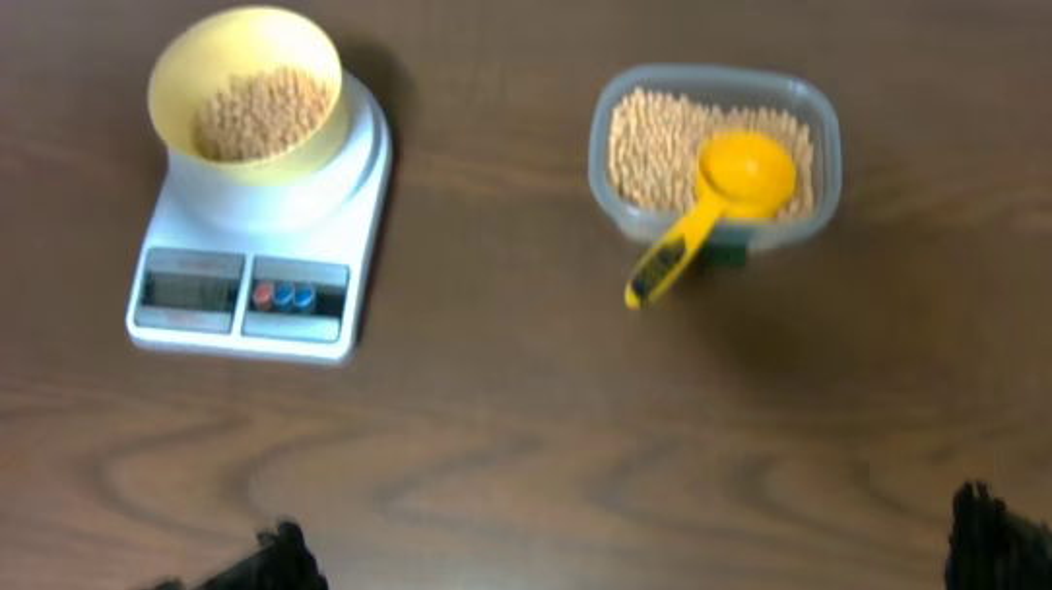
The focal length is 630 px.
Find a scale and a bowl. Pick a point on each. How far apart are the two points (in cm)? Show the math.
Scale: at (257, 251), depth ≈ 42.8 cm
Bowl: at (719, 86), depth ≈ 42.1 cm
Gap in the image plane ≈ 33.3 cm
Depth gap = 42.8 − 42.1 = 0.7 cm
Straight-line distance = √(gap in the image plane² + depth gap²) = √(33.3² + 0.7²) = 33.3 cm
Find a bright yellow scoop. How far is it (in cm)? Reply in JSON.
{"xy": [748, 175], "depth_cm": 40.1}
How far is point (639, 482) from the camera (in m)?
0.410
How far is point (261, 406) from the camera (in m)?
0.419
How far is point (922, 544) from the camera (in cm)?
40.2
